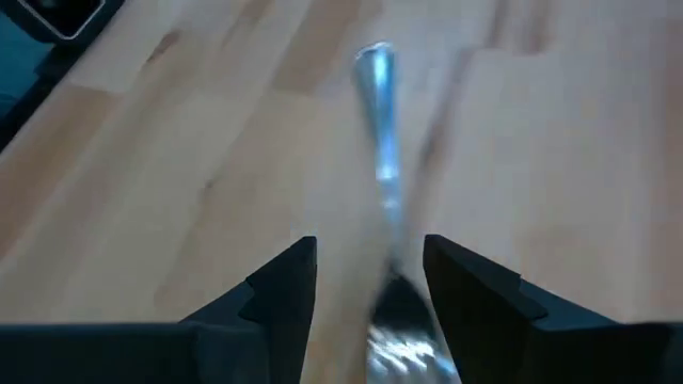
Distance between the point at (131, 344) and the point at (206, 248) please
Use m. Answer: The distance is about 0.128 metres.
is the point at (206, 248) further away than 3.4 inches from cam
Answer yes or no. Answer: yes
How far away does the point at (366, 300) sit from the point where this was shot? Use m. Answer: 0.135 metres, roughly.
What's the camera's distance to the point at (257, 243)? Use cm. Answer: Approximately 15.2 centimetres.
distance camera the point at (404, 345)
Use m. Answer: 0.127 metres, roughly.
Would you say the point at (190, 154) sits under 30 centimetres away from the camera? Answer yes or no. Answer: yes
